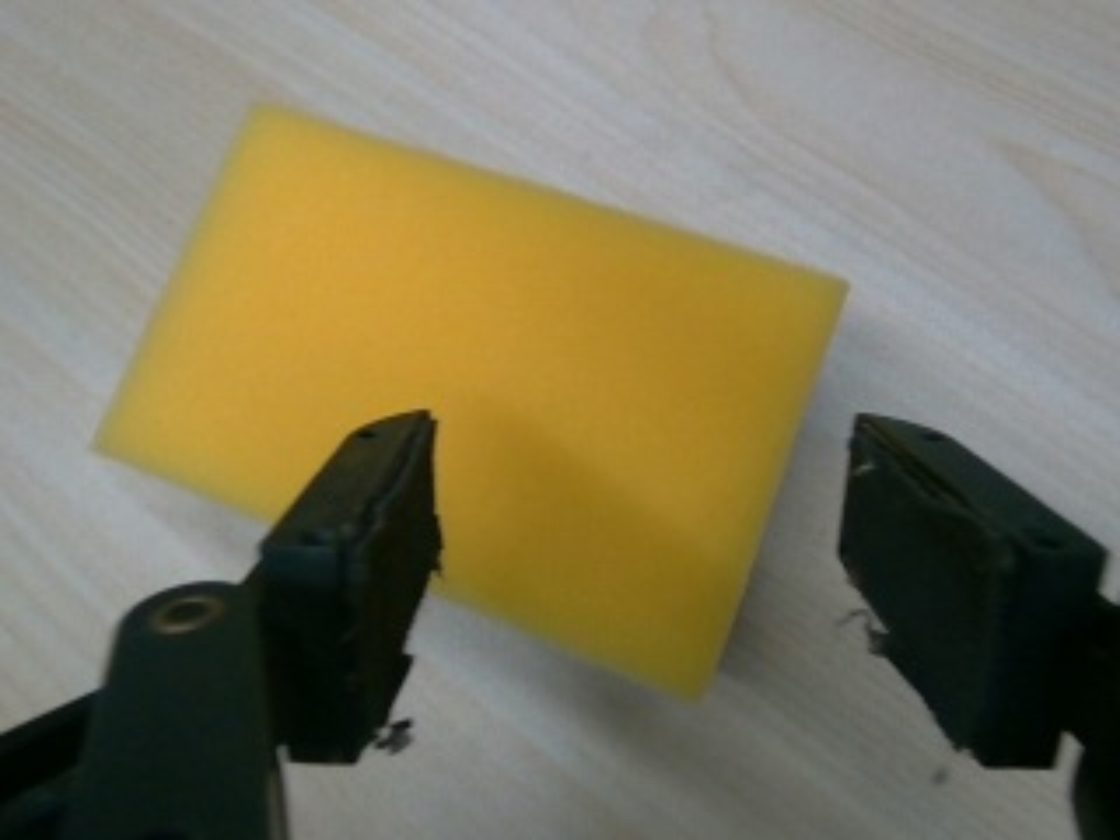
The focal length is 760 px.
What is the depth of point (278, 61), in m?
0.180
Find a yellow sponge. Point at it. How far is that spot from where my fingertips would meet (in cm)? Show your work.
Where the fingertips would meet: at (633, 463), depth ≈ 11.2 cm
Yellow sponge: at (481, 411), depth ≈ 12.7 cm
Ahead = object depth - fingertip depth = 12.7 - 11.2 = 1.5 cm
Right of the fingertips ≈ -2.4 cm
Down from the fingertips ≈ -0.8 cm
Distance = √(ahead² + right² + down²) = √(1.5² + (-2.4)² + (-0.8)²) = 2.9 cm
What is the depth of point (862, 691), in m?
0.138
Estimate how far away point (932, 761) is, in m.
0.134
